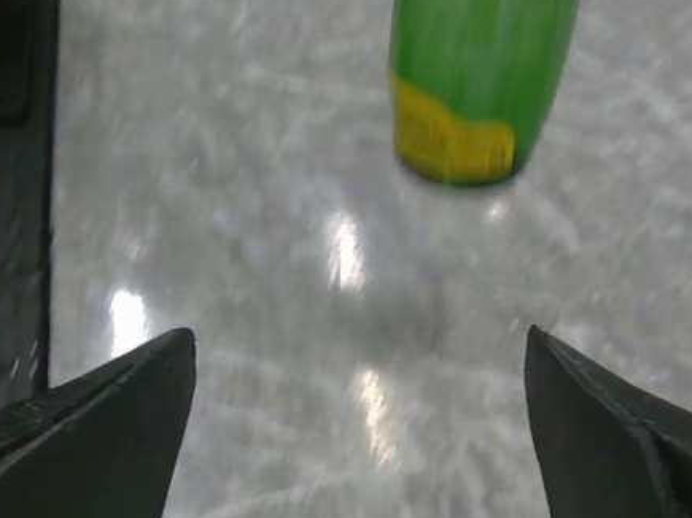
The real-world distance between the surface at (105, 372) and the surface at (563, 3) is approximately 0.195 metres.
The surface at (45, 494) lies at a distance from the surface at (578, 50) of about 0.480 metres.
Of the surface at (45, 494) and the surface at (261, 301), the one in front from the camera's view is the surface at (45, 494).
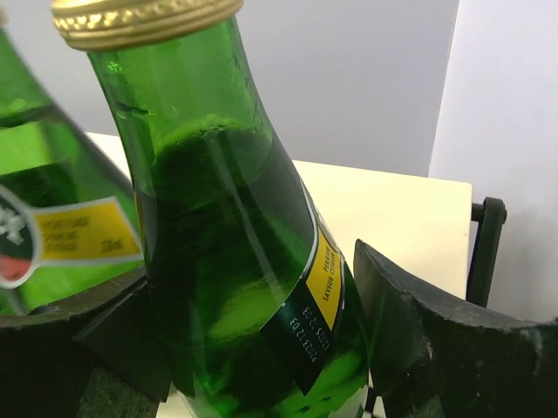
The real-world distance between the surface at (119, 345) and the surface at (174, 256) is approximately 0.030 metres.
The surface at (435, 338) lies at a distance from the surface at (312, 63) of about 0.412 metres.
Of the surface at (240, 83) and the surface at (256, 84), the one in front from the camera's view is the surface at (240, 83).
